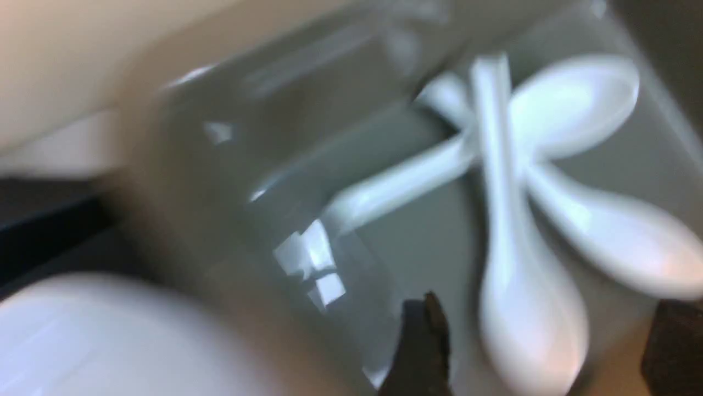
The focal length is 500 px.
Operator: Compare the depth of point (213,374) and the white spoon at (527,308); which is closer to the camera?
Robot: point (213,374)
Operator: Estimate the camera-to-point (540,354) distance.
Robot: 23.5 centimetres
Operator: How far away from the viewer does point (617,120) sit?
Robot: 26.3 centimetres
